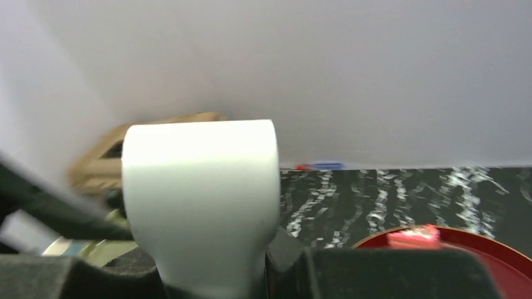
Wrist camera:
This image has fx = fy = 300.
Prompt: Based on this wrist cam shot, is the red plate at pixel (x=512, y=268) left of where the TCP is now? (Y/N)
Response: N

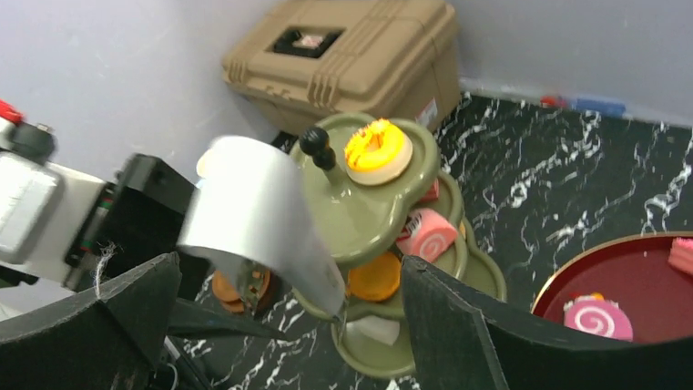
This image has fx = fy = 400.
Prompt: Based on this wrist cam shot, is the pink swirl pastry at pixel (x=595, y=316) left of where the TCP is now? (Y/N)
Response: N

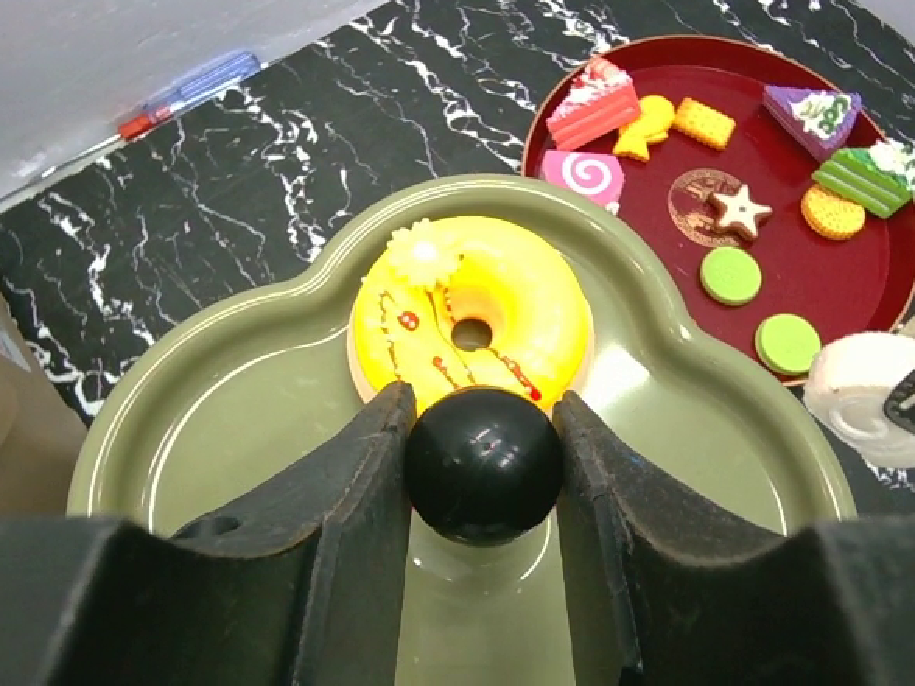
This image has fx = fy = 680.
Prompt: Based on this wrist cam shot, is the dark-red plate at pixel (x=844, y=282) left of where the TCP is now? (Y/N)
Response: N

